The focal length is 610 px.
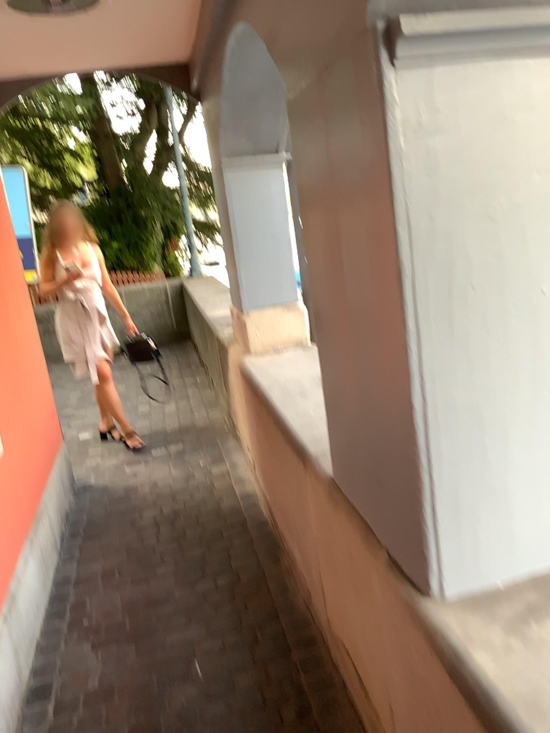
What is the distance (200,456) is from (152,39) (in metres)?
2.28

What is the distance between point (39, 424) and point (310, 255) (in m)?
1.90

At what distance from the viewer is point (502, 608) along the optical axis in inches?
41.8

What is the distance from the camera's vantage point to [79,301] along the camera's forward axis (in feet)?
12.8

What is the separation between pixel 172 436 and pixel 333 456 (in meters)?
2.82

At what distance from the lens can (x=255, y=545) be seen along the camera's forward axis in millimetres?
2701

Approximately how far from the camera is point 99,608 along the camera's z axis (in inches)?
94.8

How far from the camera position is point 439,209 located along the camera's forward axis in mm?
940

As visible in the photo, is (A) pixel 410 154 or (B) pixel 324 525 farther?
(B) pixel 324 525

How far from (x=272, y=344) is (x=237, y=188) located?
789 millimetres

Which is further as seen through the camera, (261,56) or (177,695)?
(261,56)

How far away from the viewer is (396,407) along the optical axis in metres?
1.08

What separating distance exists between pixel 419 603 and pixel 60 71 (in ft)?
9.13

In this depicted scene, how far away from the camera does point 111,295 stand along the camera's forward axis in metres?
4.24

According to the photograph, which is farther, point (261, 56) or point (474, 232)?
point (261, 56)

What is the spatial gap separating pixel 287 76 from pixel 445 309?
72 centimetres

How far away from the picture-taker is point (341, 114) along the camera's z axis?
1.06 meters

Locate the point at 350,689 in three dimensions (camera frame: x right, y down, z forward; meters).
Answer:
(0.21, 0.91, 1.73)

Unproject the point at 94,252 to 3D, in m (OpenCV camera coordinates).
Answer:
(-1.19, -0.75, 4.05)

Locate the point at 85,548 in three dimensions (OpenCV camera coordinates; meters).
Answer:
(-0.88, 0.85, 2.87)

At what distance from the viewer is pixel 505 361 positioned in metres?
1.02

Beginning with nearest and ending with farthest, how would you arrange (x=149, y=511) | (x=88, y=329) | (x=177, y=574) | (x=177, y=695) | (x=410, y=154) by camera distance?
(x=410, y=154) → (x=177, y=695) → (x=177, y=574) → (x=149, y=511) → (x=88, y=329)

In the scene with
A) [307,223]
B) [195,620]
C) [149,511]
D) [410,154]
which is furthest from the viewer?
[149,511]
